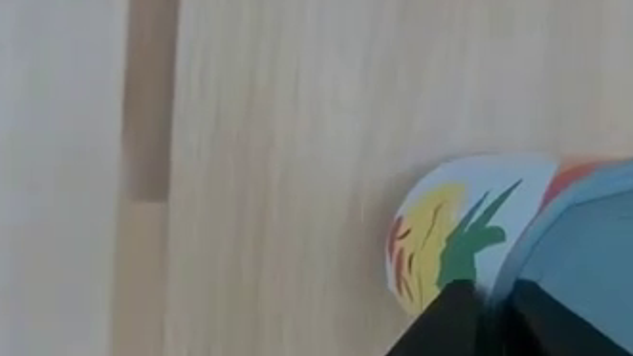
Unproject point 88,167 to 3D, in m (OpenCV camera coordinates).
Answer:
(-0.079, -0.003, 0.241)

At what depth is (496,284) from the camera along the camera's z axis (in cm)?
10.2

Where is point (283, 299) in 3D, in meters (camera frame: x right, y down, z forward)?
(-0.010, 0.040, 0.207)

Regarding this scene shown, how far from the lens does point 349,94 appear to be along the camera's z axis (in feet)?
0.685

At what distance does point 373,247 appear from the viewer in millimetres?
208

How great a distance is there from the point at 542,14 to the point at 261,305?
13.6cm

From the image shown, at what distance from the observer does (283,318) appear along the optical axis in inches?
8.15

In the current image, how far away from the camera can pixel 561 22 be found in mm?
209

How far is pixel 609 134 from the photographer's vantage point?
209 millimetres

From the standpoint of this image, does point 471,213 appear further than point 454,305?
Yes

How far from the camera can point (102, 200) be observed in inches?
9.49

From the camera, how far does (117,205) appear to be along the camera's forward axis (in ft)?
0.790

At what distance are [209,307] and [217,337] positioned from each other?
0.010 meters

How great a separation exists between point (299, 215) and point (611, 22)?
5.04 inches

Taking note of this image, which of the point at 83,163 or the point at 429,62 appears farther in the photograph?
the point at 83,163

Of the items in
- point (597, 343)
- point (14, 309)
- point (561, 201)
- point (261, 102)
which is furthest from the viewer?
point (14, 309)

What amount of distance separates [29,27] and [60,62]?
0.050 feet

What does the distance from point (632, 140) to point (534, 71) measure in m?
0.044

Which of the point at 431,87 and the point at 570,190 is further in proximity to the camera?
the point at 431,87

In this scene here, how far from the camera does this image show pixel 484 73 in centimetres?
20.9

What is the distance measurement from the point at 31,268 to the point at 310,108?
0.116m

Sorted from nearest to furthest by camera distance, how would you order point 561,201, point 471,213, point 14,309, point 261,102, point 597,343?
point 597,343 < point 561,201 < point 471,213 < point 261,102 < point 14,309

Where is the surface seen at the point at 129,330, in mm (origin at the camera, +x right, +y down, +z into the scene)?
(-66, 55, 239)
